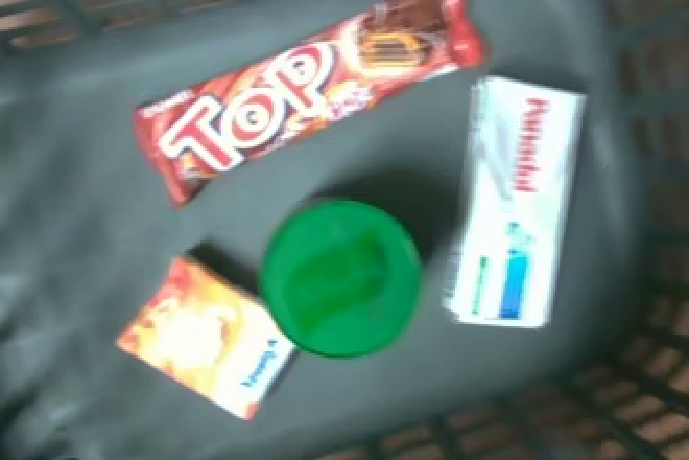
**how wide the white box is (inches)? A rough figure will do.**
2 in

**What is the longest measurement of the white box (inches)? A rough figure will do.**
5 in

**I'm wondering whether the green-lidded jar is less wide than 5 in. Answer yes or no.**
yes

